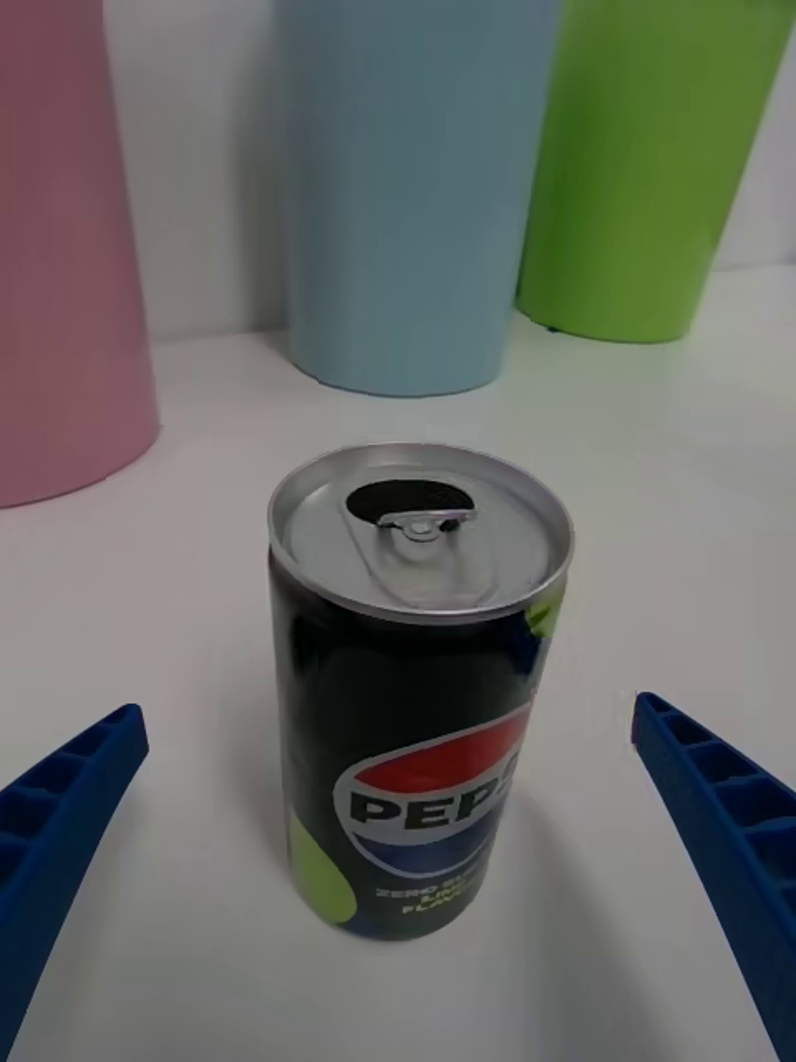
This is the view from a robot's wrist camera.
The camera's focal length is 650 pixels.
the can at (417, 697) grasp width = 4.7 cm
the can at (417, 697) max extent = 11.0 cm
the can at (417, 697) depth value = 10.0 cm
